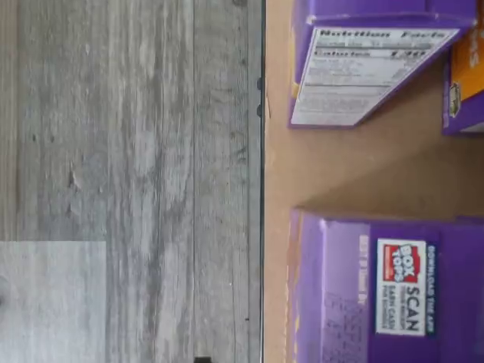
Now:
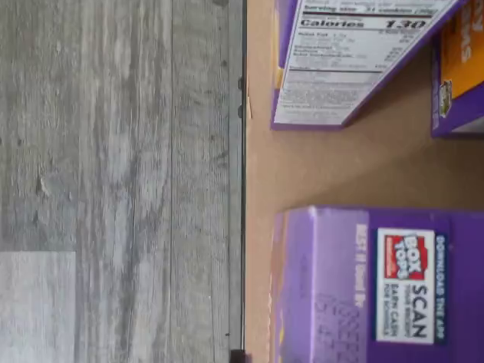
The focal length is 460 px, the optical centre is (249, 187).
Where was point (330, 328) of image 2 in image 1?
[337, 322]
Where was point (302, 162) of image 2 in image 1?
[318, 159]
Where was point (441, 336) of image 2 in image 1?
[431, 329]
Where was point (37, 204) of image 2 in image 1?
[70, 197]
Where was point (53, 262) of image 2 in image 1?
[85, 250]
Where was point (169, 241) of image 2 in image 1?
[193, 231]
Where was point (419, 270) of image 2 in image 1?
[412, 274]
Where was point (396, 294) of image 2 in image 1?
[393, 294]
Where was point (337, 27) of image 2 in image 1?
[346, 55]
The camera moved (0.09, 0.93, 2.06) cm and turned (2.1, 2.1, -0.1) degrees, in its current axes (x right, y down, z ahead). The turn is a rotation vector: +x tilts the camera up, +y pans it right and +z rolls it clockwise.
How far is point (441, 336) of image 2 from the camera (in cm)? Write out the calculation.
In image 1: (431, 329)
Lens distortion: small
Corrected for the turn = (431, 329) rotated by (-2.1, -2.1, 0.1) degrees = (414, 346)
Parallax in x = 414 - 441 = -27 px
Pixels from centre = 414 - 249 = 165 px
Depth = (focal length · move right - pixels from centre · move ahead) / parallax = (460 · 0.09 - 165 · 2.06) / (-27) = (41.4 - 339.9) / (-27) = -298.5 / (-27) = 11.1 cm
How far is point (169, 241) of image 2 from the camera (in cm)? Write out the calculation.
In image 1: (193, 231)
Lens distortion: small
Corrected for the turn = (193, 231) rotated by (-2.1, -2.1, 0.1) degrees = (175, 248)
Parallax in y = 248 - 241 = 7 px, too small to triangulate
Estimated depth ≈ 37.6 cm
